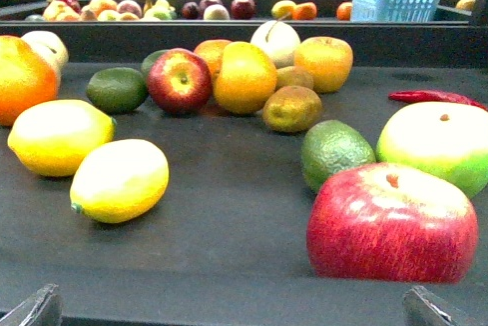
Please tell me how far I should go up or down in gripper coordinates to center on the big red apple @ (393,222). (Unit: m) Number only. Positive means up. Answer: -0.03
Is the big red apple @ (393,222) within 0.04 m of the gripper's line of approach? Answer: no
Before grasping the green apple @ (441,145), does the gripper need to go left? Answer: no
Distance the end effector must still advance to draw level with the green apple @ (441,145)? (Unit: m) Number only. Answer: 0.19
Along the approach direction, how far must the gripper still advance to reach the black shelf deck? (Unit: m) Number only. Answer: 0.17
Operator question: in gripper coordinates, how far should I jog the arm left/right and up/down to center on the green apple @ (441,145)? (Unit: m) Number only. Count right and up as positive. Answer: [0.16, -0.03]
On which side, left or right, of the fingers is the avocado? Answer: right
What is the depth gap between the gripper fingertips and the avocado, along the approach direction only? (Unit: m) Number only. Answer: 0.21
